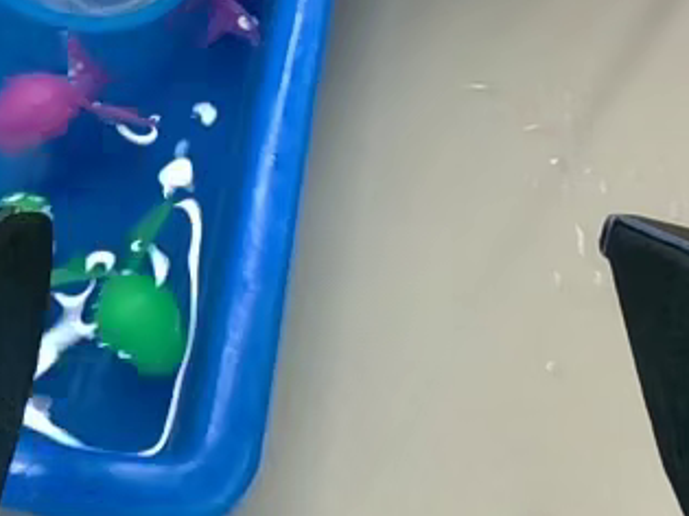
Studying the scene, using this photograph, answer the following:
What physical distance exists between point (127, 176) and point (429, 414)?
0.088 m

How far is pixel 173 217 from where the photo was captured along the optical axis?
0.197 metres

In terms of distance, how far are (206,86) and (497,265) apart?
86mm

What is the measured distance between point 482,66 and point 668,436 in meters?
0.170

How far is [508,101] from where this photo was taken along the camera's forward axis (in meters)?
0.243

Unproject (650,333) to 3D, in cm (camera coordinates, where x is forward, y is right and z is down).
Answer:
(9.5, 3.3, 0.8)

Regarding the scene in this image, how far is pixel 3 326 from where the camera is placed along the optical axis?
8.2 centimetres

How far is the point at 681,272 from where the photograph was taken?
8.7cm

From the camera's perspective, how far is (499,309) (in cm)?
21.5

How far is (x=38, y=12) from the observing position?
0.183 m

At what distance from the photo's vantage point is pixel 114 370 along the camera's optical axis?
184mm

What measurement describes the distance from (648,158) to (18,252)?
198 millimetres

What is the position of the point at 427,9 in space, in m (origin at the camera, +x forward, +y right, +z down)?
(0.250, 0.024, -0.073)

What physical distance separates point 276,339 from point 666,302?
75 mm

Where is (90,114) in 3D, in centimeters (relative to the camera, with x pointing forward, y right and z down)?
(20.0, -6.1, -3.4)

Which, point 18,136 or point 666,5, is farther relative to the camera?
point 666,5

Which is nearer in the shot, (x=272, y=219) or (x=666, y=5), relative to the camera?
(x=272, y=219)

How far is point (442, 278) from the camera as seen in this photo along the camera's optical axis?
0.707 feet

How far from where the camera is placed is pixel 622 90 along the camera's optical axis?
251 mm

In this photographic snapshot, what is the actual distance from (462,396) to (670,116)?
0.109 meters
